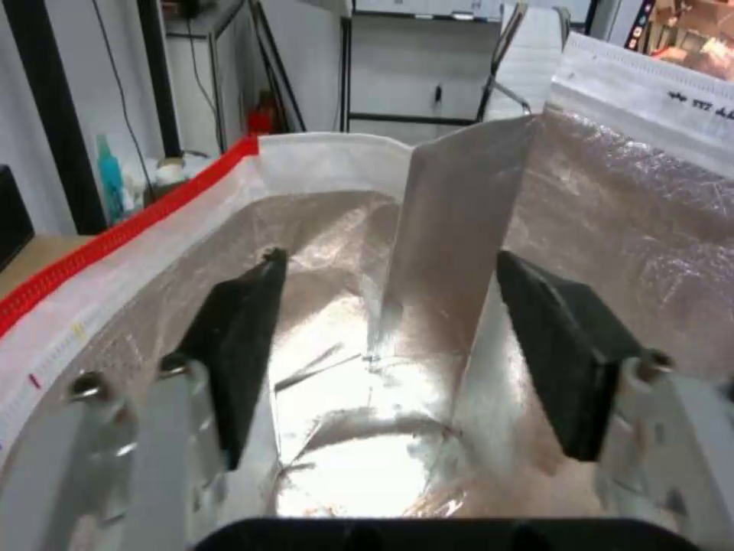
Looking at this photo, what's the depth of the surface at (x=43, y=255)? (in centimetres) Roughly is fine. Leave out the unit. 61
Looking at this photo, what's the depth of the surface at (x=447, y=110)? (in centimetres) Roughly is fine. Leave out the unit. 295
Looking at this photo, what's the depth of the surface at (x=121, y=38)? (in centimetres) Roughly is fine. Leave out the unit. 111
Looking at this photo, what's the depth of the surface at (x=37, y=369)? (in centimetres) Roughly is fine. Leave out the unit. 14
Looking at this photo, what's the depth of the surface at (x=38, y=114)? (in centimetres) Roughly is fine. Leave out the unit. 75
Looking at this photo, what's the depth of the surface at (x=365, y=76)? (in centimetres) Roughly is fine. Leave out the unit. 274
